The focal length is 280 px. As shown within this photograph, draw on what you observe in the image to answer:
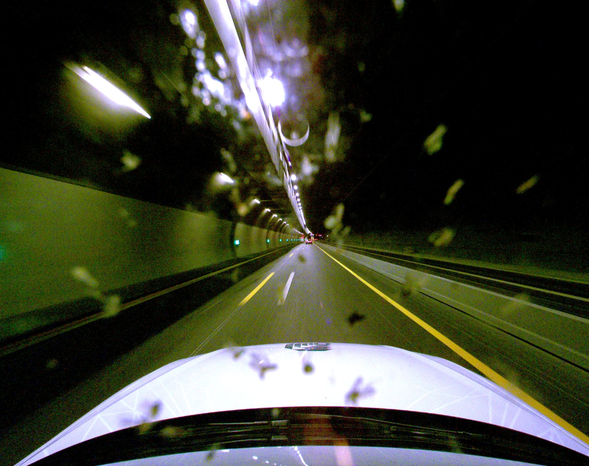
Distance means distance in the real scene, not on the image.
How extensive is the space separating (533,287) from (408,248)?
19.0m

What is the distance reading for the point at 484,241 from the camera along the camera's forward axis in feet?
53.0

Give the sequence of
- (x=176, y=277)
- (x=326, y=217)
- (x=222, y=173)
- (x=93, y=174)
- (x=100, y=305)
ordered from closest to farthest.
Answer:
(x=100, y=305) → (x=93, y=174) → (x=176, y=277) → (x=222, y=173) → (x=326, y=217)

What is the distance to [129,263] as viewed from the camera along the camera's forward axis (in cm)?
988

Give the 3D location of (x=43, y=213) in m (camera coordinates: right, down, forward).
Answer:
(-5.94, -0.44, 6.84)

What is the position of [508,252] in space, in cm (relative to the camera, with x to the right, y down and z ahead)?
(1116, 98, 1411)

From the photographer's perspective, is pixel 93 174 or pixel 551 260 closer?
pixel 93 174

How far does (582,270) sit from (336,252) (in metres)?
20.2

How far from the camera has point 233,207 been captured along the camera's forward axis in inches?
842

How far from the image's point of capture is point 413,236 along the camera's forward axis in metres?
27.3

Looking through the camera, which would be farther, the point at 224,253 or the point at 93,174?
the point at 224,253

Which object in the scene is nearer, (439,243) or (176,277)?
(176,277)

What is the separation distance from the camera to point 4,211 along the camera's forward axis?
599cm

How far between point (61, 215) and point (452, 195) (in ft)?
65.5

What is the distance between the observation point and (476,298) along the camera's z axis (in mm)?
5069

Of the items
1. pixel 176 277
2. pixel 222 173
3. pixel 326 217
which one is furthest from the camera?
pixel 326 217

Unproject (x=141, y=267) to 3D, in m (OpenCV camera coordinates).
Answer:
(-5.65, 1.24, 10.48)

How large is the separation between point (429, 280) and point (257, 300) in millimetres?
4429

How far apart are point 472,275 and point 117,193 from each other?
1289 cm

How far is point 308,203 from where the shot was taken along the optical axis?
50967 mm

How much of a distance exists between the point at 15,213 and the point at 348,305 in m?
7.48

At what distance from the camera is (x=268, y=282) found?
983 cm

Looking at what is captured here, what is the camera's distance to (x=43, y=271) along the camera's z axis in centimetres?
672
